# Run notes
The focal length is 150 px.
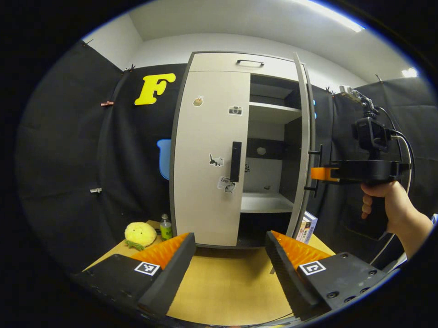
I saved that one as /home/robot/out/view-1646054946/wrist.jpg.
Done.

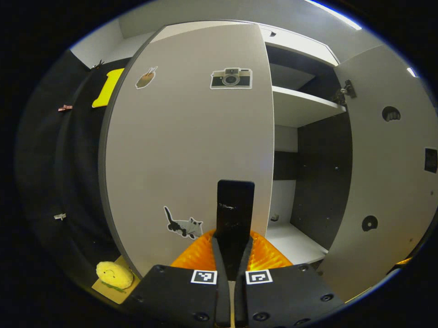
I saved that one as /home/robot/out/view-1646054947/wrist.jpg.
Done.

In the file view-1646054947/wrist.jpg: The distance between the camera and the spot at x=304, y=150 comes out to 17.8 inches.
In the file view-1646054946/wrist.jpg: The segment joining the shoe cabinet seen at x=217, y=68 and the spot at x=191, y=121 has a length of 11.2 inches.
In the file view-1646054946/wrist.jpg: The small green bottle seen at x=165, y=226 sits 25.5 inches from the camera.
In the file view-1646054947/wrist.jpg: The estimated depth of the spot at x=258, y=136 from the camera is 6.7 inches.
